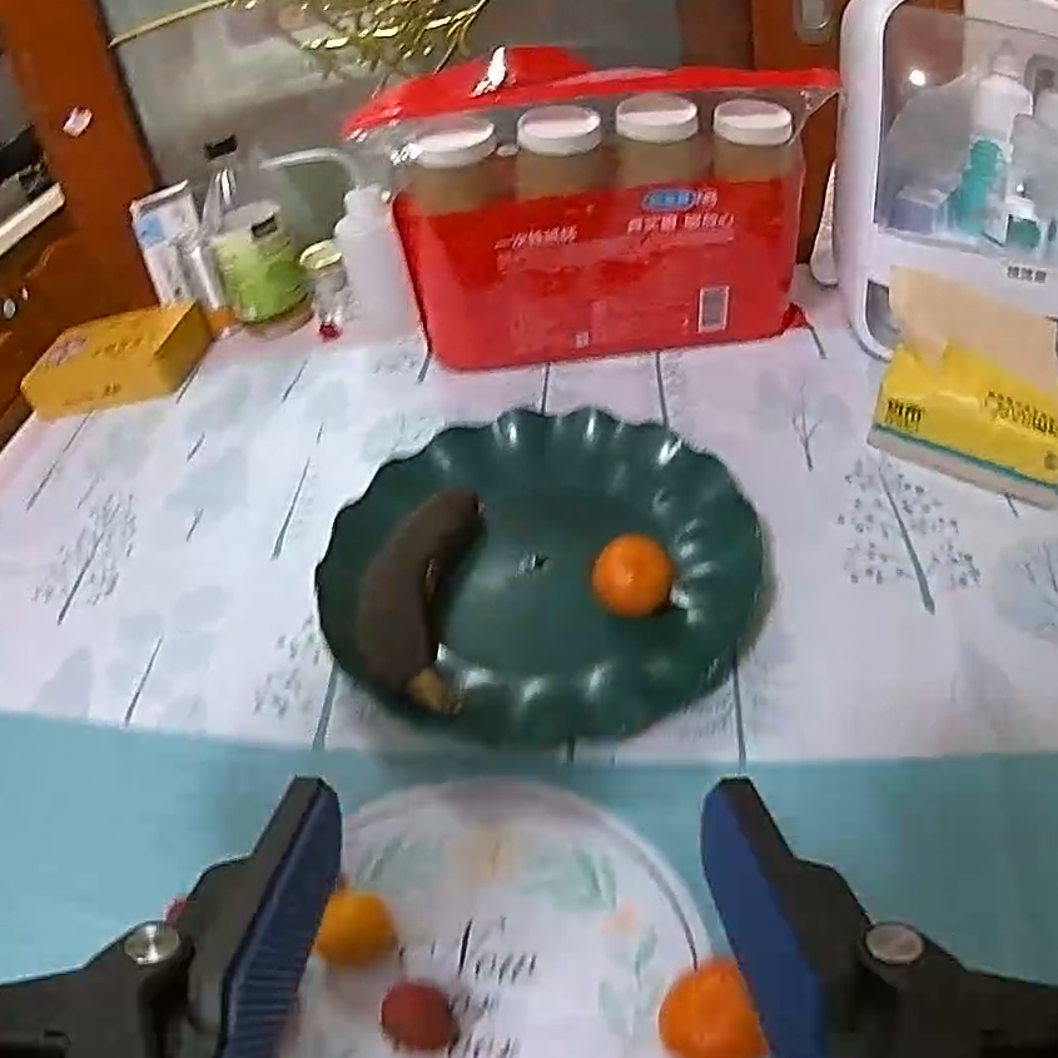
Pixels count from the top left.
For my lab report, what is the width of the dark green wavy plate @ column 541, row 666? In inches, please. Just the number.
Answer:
9.4
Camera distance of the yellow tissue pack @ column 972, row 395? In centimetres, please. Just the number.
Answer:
40.1
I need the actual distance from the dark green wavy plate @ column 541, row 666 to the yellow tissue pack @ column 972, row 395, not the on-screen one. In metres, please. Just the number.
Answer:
0.311
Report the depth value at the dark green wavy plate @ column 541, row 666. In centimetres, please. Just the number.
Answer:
38.0
